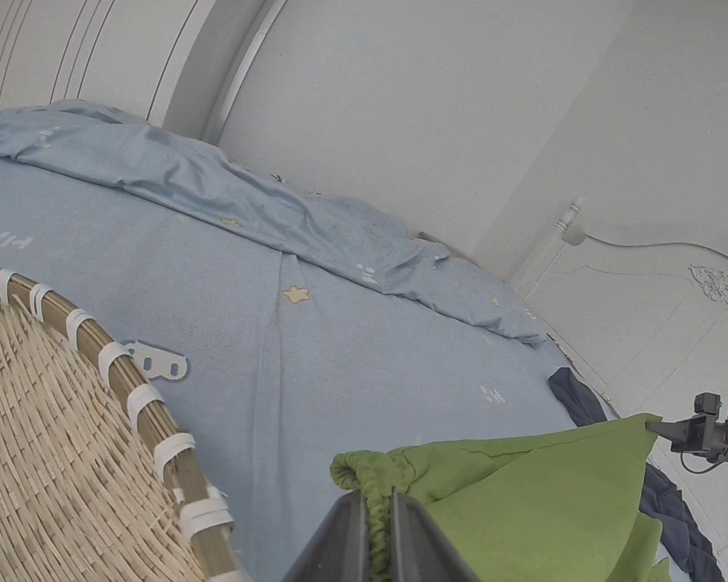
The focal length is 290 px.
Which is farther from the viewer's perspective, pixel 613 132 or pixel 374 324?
pixel 613 132

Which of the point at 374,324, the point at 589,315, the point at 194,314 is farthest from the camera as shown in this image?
the point at 589,315

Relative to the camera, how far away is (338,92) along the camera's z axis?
4.085ft

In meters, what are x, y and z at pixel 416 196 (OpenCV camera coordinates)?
(0.277, -0.515, 1.554)

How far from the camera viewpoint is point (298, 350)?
0.859ft

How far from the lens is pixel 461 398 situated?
33.0 cm

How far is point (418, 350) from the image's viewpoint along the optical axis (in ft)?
1.263

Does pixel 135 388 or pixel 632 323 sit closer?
pixel 135 388

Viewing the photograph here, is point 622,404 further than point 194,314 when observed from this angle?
Yes

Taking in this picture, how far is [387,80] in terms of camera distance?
125.6cm

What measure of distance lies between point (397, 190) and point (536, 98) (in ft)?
3.229

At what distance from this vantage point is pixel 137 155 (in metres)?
0.380

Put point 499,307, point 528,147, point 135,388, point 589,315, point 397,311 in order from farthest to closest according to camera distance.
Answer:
point 528,147 → point 589,315 → point 499,307 → point 397,311 → point 135,388

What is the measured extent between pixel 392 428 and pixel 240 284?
8.60 inches

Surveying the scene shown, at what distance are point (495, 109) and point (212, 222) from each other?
1609 mm

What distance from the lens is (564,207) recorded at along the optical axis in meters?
1.243

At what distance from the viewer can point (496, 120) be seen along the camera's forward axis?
142.3 centimetres

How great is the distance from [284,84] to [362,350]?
1.370 meters

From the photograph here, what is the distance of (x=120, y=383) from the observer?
0.268 ft

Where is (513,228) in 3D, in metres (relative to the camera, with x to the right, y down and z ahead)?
(0.831, -0.376, 1.540)

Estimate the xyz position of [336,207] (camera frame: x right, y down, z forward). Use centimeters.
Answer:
(-6.0, -18.2, 63.5)

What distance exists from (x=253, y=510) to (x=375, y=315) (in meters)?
0.311
